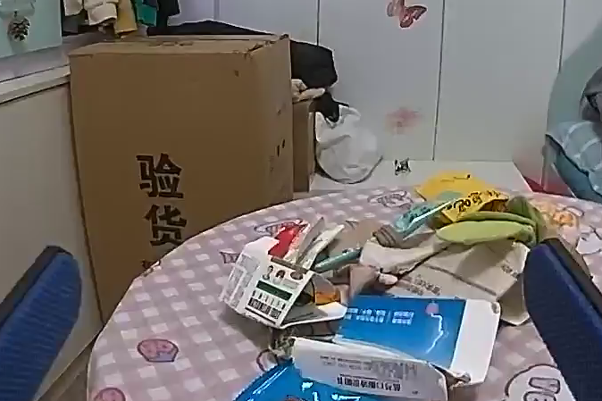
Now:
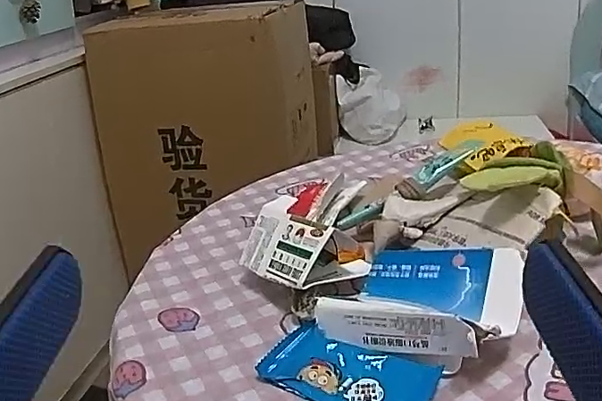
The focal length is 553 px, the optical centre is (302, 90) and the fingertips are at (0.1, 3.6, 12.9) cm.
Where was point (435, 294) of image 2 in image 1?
[408, 339]
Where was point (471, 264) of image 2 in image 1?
[443, 313]
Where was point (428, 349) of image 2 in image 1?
[399, 392]
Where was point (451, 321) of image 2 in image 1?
[423, 367]
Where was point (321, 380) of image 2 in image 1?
out of view
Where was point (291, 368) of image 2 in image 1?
out of view
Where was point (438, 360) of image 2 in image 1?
out of view
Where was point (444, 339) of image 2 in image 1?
[415, 384]
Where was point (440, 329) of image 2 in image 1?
[412, 374]
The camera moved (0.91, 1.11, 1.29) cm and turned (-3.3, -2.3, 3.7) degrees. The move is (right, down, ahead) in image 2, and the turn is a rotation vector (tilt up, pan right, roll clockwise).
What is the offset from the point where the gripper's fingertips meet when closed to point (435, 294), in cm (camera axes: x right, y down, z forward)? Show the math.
Match in image 1: (408, 339)
Lens distortion: too large to triangulate
Depth ≈ 32.6 cm
Right of the camera ≈ 8.5 cm
Down from the camera ≈ 13.0 cm
Offset = (right, down, depth) − fingertips = (8.5, 13.0, 32.6) − (0.1, 3.6, 12.9) = (8.4, 9.4, 19.7) cm
Would the fingertips close on that exact spot? no
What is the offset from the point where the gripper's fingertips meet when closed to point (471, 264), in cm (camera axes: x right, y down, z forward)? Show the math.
Match in image 1: (443, 313)
Lens distortion: too large to triangulate
Depth ≈ 32.4 cm
Right of the camera ≈ 10.6 cm
Down from the camera ≈ 11.0 cm
Offset = (right, down, depth) − fingertips = (10.6, 11.0, 32.4) − (0.1, 3.6, 12.9) = (10.5, 7.4, 19.5) cm
Would the fingertips close on that exact spot? no
